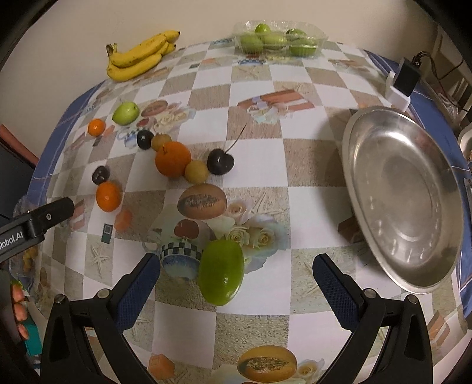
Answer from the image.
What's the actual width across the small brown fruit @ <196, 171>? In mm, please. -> Approximately 26mm
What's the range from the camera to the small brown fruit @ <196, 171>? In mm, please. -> Approximately 177mm
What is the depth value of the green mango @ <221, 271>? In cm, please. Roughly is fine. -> Approximately 13cm
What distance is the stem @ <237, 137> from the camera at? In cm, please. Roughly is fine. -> Approximately 21cm
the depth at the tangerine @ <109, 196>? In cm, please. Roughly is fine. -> Approximately 18cm
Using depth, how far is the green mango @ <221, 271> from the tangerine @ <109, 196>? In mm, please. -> Approximately 162mm
